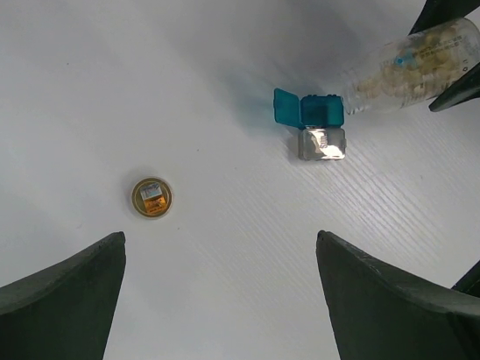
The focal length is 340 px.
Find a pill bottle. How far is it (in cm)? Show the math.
Position in the image: (413, 68)
Edge pixels: (401, 39), (422, 99)
Size in pixels = sqrt((422 - 401)**2 + (99 - 39)**2) = 64 px
True size ~ 4.8 cm
Distance from the camera = focal length * true size / size in pixels = 340 * 4.8 / 64 = 25.5 cm
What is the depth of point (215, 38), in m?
0.32
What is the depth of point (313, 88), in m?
0.33
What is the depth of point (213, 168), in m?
0.32
